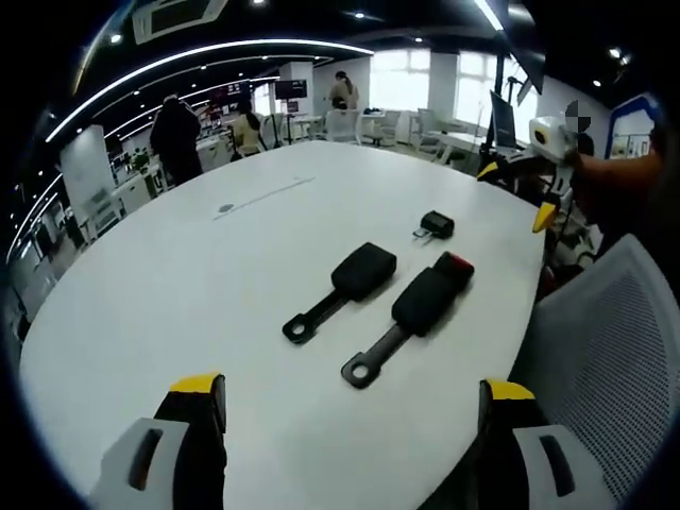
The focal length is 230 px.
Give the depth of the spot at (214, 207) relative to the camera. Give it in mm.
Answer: The camera is 447 mm from the spot at (214, 207).
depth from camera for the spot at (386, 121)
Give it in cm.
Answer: The spot at (386, 121) sits about 359.1 cm away.
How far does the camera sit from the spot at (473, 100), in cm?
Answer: About 261.6 cm from the camera.
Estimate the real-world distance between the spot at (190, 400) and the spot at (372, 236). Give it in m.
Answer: ~0.318 m
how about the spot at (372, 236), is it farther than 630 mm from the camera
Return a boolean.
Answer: False
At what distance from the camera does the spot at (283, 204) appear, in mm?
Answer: Approximately 432 mm.
